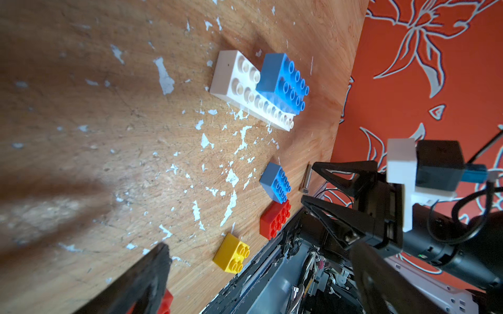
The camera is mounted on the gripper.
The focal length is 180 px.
Input: Suppose both were swapped for identical balls at the same spots. Which ball would appear tinier, the yellow brick at (x=233, y=252) or the white lego brick at (x=236, y=76)?
Output: the yellow brick
Input: If the photo were flipped upside down, which of the yellow brick at (x=233, y=252) or the white lego brick at (x=236, y=76) would end up nearer the top edge?
Output: the yellow brick
